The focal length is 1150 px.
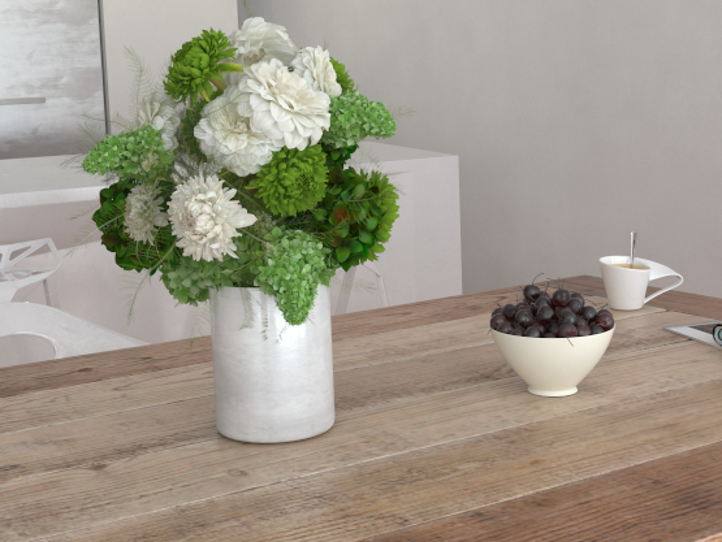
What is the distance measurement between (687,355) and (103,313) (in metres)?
1.86

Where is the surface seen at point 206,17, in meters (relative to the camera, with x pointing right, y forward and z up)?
(-0.69, 5.04, 1.12)

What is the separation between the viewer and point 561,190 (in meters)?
3.85

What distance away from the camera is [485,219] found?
421cm

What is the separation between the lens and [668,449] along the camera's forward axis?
116cm

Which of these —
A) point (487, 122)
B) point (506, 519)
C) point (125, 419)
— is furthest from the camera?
point (487, 122)

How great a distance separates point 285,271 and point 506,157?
3.01m

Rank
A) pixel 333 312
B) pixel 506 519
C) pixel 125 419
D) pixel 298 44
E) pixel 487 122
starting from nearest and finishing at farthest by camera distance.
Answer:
pixel 506 519, pixel 125 419, pixel 333 312, pixel 487 122, pixel 298 44

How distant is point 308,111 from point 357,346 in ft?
1.99

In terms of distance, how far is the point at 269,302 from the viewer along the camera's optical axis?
1186 mm

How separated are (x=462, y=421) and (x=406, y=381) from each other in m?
0.18

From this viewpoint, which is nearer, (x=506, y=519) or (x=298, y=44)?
(x=506, y=519)

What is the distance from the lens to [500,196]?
4.12 metres

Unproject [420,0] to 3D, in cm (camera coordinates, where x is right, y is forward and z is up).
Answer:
(23, 437, 103)

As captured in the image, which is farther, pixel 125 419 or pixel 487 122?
pixel 487 122

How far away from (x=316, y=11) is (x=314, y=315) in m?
4.00

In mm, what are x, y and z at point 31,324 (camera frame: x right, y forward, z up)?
(-637, 2213, -103)

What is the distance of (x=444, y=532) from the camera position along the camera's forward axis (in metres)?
0.97

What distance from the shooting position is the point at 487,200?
13.7 ft

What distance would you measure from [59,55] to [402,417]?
3813 millimetres

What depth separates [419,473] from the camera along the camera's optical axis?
3.65 feet

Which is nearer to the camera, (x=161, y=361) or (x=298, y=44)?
(x=161, y=361)

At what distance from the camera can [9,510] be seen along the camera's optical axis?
41.3 inches
